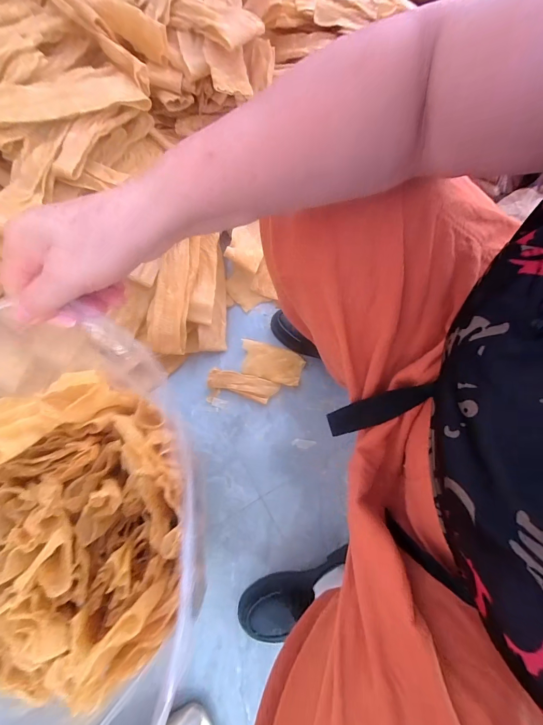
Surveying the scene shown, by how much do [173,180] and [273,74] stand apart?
74.1 centimetres

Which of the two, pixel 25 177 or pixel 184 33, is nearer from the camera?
pixel 25 177

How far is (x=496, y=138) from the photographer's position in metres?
0.229

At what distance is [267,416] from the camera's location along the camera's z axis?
686 mm

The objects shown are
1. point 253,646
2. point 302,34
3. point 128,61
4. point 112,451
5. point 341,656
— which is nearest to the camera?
point 341,656

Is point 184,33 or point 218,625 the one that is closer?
point 218,625

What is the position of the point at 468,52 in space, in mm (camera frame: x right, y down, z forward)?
(119, -187, 203)

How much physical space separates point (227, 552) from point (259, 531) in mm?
67

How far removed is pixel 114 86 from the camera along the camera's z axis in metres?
0.662

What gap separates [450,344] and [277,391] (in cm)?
48.4

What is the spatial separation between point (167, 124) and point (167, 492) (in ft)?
2.626

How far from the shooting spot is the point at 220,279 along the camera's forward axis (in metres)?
0.759

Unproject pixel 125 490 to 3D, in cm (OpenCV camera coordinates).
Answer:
(-15.5, 13.6, 35.5)

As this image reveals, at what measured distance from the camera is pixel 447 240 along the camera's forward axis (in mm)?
296

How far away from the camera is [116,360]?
0.667m

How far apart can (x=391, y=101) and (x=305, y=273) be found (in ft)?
0.472

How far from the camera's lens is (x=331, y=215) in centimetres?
27.1

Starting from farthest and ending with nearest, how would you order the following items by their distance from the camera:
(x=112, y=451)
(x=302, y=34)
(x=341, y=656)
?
(x=302, y=34) > (x=112, y=451) > (x=341, y=656)

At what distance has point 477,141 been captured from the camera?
233 mm

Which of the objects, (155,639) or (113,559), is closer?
(155,639)

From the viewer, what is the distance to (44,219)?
19.4 cm

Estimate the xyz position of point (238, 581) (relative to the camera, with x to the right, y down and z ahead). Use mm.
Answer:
(-60, 393, 604)

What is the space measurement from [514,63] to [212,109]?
0.738m
